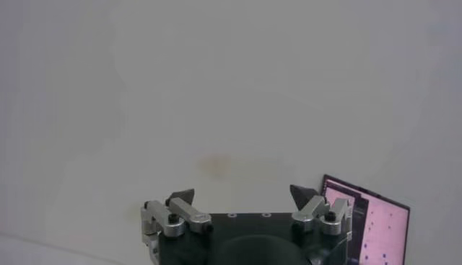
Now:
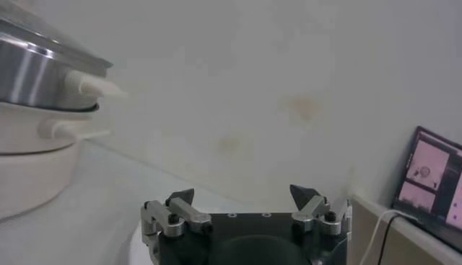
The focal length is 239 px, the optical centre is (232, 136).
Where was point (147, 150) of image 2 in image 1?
[45, 227]
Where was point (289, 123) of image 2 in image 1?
[201, 183]
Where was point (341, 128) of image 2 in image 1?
[253, 183]
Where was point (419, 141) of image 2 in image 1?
[327, 188]
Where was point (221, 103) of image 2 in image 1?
[129, 169]
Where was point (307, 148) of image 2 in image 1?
[222, 206]
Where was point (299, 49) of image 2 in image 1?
[205, 111]
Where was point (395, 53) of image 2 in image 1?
[296, 110]
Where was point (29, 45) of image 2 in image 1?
out of view
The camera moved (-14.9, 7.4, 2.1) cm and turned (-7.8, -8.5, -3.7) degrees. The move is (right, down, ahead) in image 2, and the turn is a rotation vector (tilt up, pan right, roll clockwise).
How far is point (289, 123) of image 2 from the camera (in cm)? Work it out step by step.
Same point in image 1: (201, 183)
Lens distortion: small
Without the rotation = (201, 183) rotated by (7.8, 8.5, 3.7) degrees = (235, 149)
Disparity in x = 235 - 289 = -54 px
Pixels from centre = 235 - 232 = 3 px
Depth = (focal length * move right - pixels from centre * move ahead) / disparity = (239 * (-14.9) - 3 * 2.1) / (-54) = (-3561.1 - 6.3) / (-54) = -3567.4 / (-54) = 66.1 cm
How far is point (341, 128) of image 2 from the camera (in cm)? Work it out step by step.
Same point in image 1: (253, 183)
Lens distortion: small
Without the rotation = (253, 183) rotated by (7.8, 8.5, 3.7) degrees = (287, 153)
Disparity in x = 287 - 341 = -54 px
Pixels from centre = 287 - 232 = 55 px
Depth = (focal length * move right - pixels from centre * move ahead) / disparity = (239 * (-14.9) - 55 * 2.1) / (-54) = (-3561.1 - 115.5) / (-54) = -3676.6 / (-54) = 68.1 cm
